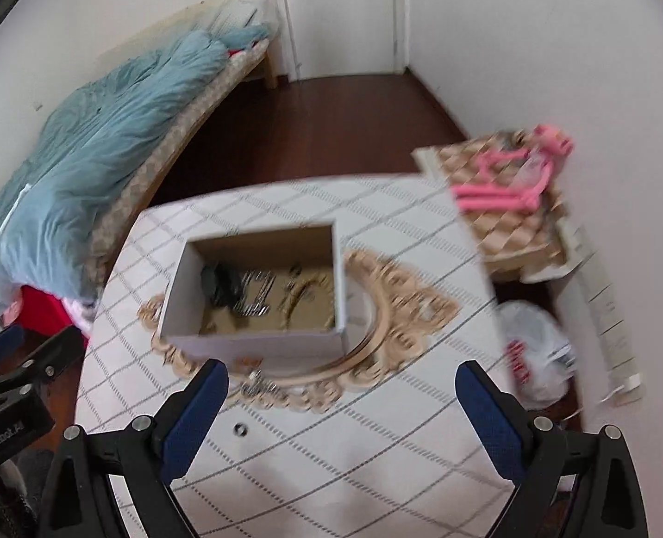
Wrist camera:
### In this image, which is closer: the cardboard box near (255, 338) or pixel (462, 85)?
the cardboard box near (255, 338)

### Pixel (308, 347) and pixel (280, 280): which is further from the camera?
pixel (280, 280)

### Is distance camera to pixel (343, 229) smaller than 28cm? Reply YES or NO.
NO

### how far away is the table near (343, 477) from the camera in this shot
21.1cm

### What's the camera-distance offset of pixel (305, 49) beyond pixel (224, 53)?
73.7cm

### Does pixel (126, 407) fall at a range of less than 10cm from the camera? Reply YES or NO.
NO

